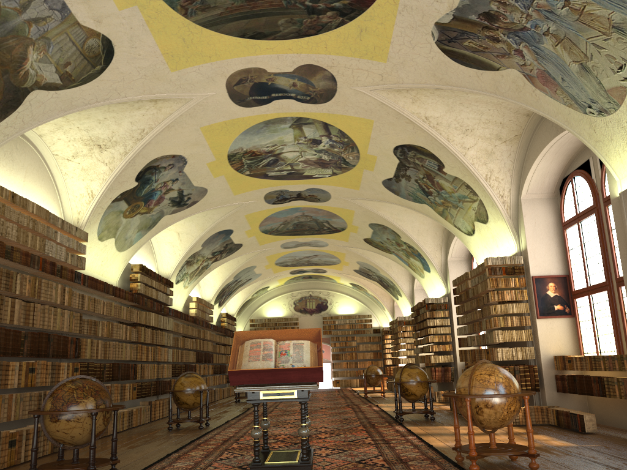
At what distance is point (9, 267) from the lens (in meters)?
11.0

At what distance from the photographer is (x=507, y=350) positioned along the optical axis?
12446 millimetres

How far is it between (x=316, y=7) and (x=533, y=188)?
701 centimetres

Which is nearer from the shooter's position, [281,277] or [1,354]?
[1,354]

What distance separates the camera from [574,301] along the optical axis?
40.8ft

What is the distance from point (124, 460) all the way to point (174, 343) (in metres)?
11.6

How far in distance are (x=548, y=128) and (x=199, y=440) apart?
9.83 m

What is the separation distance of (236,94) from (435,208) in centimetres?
749

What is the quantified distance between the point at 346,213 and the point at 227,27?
483 inches

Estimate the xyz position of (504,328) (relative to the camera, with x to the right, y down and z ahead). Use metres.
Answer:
(5.11, 2.23, 14.53)

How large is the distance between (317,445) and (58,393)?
4.62 metres

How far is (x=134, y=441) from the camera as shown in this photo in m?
11.8

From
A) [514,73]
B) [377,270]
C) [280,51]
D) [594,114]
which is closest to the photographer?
[594,114]

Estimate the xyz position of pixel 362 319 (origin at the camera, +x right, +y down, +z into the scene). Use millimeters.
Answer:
(3467, 5158, 38186)

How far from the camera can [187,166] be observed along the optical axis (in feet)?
48.8

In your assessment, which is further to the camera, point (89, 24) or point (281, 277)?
point (281, 277)

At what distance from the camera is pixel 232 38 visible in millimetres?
10108

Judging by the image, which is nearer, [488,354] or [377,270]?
[488,354]

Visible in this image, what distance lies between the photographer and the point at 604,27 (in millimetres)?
7318

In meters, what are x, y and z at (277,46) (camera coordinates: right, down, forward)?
(-0.70, -3.85, 10.47)

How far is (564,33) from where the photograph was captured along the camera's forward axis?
7.88 meters

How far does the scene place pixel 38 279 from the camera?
35.6 ft

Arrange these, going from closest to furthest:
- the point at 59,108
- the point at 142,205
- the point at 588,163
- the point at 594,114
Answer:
the point at 594,114, the point at 59,108, the point at 588,163, the point at 142,205
